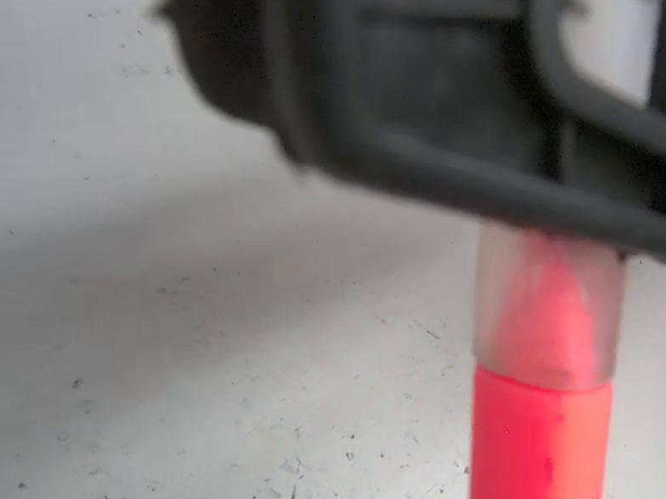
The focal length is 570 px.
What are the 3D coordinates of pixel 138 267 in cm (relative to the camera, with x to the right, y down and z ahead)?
(-8.6, 1.0, 31.6)

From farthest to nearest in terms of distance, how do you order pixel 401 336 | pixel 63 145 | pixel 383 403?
pixel 63 145 > pixel 401 336 > pixel 383 403

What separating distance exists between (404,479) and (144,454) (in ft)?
0.36

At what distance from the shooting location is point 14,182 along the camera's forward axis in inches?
13.06

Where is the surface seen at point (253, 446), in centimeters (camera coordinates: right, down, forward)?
(-3.2, 8.1, 26.8)

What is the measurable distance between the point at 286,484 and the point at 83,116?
0.736ft

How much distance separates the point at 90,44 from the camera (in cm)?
41.6

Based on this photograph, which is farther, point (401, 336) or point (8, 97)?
point (8, 97)

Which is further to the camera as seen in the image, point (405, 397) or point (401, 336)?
point (401, 336)

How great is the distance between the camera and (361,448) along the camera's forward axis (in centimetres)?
27.7

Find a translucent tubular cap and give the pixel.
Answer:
(543, 312)

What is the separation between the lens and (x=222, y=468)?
0.848ft

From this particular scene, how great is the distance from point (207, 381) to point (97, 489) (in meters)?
0.06

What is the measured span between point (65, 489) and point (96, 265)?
10.1cm

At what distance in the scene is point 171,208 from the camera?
13.63 inches

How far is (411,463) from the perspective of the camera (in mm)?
277

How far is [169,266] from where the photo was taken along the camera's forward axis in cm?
32.0

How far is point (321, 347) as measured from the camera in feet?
1.02
